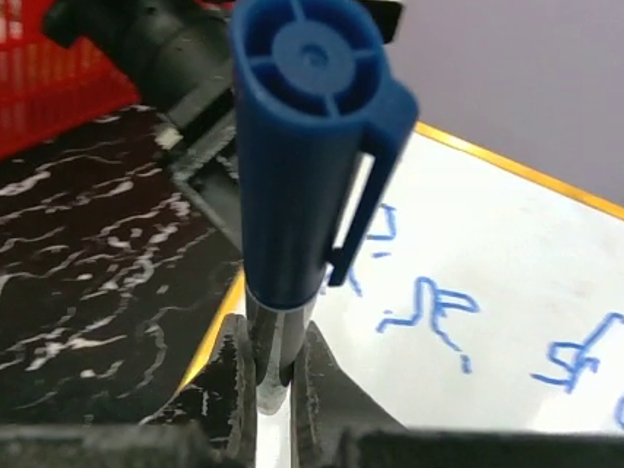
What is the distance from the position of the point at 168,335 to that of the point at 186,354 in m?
0.021

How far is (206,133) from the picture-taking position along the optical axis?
0.277 m

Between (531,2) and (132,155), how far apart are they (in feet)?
1.431

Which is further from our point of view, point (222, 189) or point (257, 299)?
point (222, 189)

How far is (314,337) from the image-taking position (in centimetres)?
12.7

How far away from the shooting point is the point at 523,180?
11.63 inches

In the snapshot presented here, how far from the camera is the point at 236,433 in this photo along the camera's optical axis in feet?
0.270

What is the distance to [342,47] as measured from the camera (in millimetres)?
47

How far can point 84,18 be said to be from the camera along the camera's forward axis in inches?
11.51

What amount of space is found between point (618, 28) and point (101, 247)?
1.737 feet

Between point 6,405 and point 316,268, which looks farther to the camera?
point 6,405

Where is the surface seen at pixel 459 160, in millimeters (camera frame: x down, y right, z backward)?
(-38, 75, -300)

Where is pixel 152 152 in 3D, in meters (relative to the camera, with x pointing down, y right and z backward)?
(-0.083, -0.164, -0.584)

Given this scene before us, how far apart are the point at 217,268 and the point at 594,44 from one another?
1.444 ft

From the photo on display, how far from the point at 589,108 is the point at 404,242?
0.438m

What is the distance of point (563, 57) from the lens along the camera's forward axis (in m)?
0.614

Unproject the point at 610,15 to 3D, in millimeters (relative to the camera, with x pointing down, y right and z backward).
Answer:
(-212, 290, -578)

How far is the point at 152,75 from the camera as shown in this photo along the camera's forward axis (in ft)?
0.951

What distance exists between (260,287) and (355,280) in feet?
0.697

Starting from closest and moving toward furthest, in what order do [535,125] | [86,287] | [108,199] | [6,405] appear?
1. [6,405]
2. [86,287]
3. [108,199]
4. [535,125]

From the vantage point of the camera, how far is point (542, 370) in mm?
271

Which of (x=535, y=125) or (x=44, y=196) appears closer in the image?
(x=44, y=196)

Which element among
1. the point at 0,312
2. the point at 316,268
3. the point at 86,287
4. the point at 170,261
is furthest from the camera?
the point at 170,261
